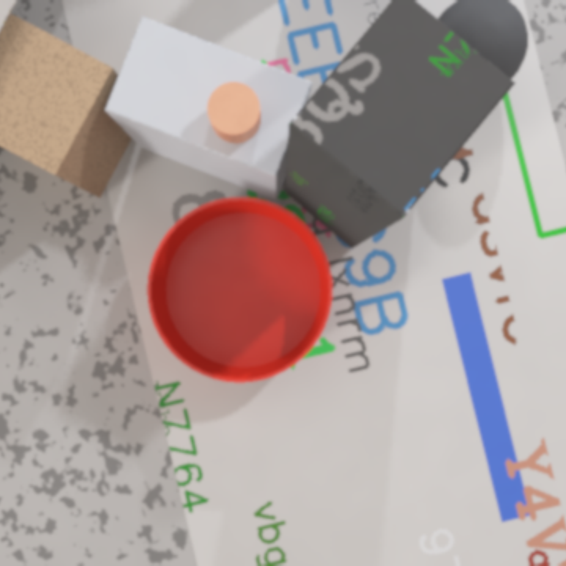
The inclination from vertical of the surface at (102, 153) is 0 degrees.
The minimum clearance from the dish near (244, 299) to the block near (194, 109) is 6 millimetres.
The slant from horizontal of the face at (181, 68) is 0 degrees.
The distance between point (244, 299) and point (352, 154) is 128 millimetres.
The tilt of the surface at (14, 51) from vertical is 90 degrees.
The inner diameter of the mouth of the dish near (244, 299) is 77 millimetres.
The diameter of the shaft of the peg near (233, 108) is 19 millimetres.
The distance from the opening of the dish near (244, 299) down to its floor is 24 millimetres.
